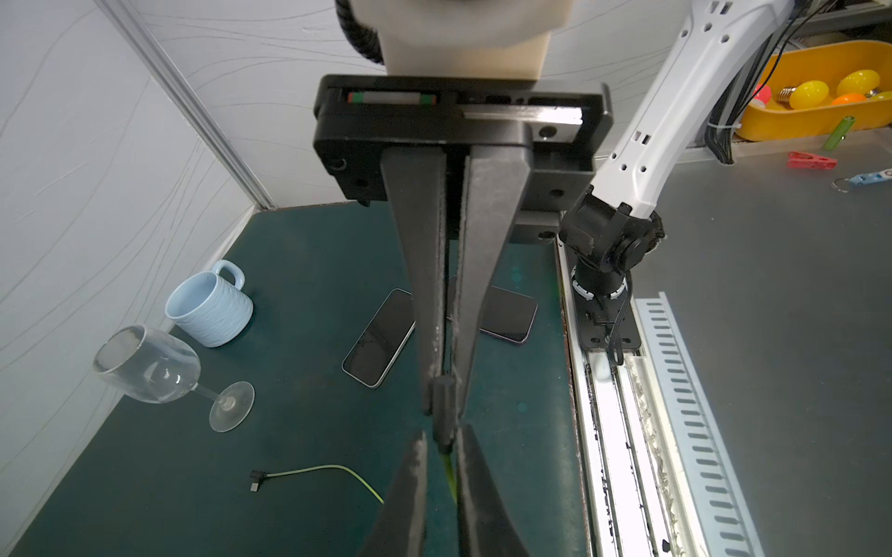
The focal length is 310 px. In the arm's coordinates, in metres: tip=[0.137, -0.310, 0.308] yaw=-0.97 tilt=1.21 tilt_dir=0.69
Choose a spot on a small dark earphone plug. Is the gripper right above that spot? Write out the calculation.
Small dark earphone plug: pixel (443, 410)
Where the gripper would land: (441, 445)
Gap right in the image ≈ 0.002 m
Gap up in the image ≈ 0.007 m
Image right, in the arm's axes = (cos(yaw), sin(yaw)) = (cos(-0.97), sin(-0.97)) = (0.565, -0.825)
Image up, in the arm's axes = (-sin(yaw), cos(yaw)) = (0.825, 0.565)
Move = gap right × image right + gap up × image up = 0.002 × (0.565, -0.825) + 0.007 × (0.825, 0.565) = (0.007, 0.002) m
Goal = tip + move = (0.137, -0.310) + (0.007, 0.002) = (0.144, -0.308) m
Length of the move = √(0.007² + 0.002²) = 0.007 m
Lined up (within 0.02 m)? 0.007 < 0.02, so yes
